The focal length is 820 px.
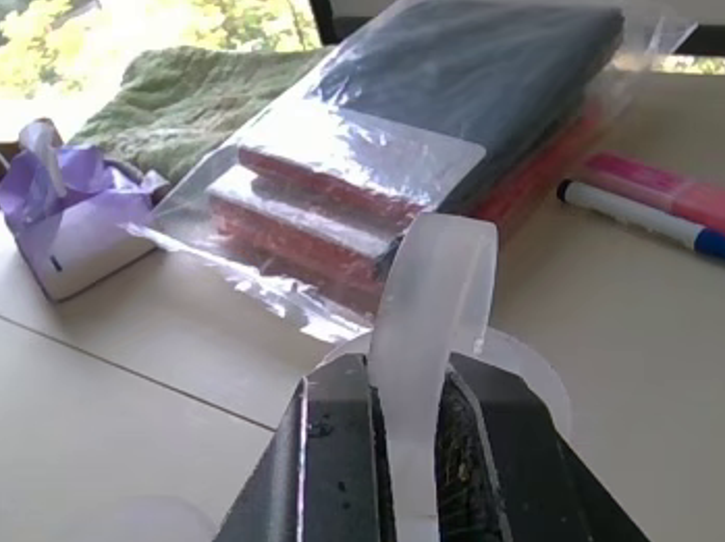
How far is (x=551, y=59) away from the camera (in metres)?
0.522

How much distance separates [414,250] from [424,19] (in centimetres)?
51.5

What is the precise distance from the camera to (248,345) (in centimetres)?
47.9

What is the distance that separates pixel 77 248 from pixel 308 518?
52.9cm

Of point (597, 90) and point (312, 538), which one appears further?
point (597, 90)

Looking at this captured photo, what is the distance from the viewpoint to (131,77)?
0.777 m

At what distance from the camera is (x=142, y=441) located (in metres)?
0.436

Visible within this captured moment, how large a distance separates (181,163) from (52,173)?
110 millimetres

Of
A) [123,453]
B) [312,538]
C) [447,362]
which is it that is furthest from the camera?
[123,453]

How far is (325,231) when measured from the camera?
18.82 inches

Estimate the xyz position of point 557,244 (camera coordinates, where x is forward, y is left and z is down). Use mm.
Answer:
(485, -110, -14)

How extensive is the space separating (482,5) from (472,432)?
1.833 ft

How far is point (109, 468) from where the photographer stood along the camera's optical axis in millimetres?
426

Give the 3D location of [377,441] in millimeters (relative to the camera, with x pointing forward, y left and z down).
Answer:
(74, -1, 15)

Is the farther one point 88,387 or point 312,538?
point 88,387

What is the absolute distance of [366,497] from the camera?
0.067 metres

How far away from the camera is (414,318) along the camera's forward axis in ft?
0.339

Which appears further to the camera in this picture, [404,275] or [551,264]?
[551,264]

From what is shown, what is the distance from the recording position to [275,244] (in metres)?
0.511

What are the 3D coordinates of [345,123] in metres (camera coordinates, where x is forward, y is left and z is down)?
(0.518, 0.011, -0.089)

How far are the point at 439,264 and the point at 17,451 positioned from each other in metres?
0.416

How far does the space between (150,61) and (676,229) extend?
1.722 ft

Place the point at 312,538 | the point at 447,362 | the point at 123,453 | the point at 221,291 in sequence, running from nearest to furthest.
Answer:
the point at 312,538
the point at 447,362
the point at 123,453
the point at 221,291
